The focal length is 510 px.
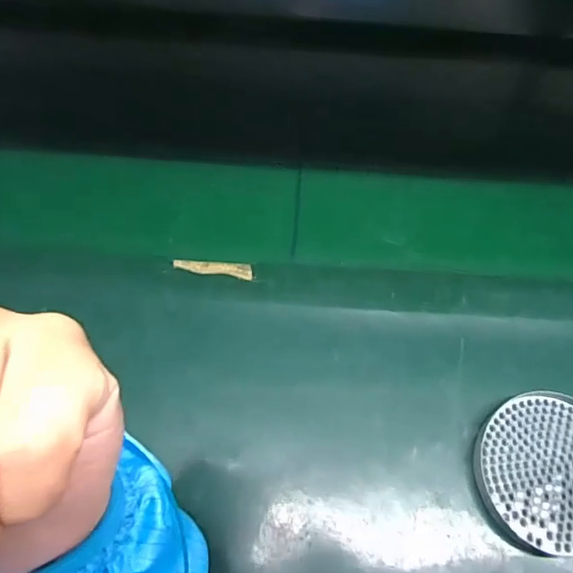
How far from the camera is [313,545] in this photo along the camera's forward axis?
37.2cm

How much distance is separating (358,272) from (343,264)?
0.050 ft

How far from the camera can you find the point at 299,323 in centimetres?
44.7

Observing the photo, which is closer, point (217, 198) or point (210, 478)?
point (210, 478)

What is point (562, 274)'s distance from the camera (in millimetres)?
457

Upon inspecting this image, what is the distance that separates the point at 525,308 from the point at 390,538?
0.730ft

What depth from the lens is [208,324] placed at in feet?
1.444

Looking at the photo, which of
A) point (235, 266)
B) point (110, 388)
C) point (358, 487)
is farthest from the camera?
point (235, 266)

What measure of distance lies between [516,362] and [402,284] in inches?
4.63

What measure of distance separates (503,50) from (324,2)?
1.291ft

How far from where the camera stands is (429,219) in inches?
19.13

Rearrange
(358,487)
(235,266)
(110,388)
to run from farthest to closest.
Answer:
(235,266) > (358,487) > (110,388)

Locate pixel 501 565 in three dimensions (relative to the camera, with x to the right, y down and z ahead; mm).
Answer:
(155, 199, 360)

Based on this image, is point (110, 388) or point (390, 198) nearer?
point (110, 388)

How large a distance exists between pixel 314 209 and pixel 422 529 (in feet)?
0.956

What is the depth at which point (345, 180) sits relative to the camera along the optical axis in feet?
1.685

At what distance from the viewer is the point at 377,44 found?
1111 mm

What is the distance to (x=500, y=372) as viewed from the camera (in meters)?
0.419

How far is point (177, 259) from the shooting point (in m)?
0.478

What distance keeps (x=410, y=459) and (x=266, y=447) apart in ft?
0.367

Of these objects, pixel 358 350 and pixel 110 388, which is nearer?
pixel 110 388

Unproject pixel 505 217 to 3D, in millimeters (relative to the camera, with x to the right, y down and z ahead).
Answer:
(220, -69, 492)

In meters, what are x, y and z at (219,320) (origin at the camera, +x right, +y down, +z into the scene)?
(-0.056, 0.028, 0.444)
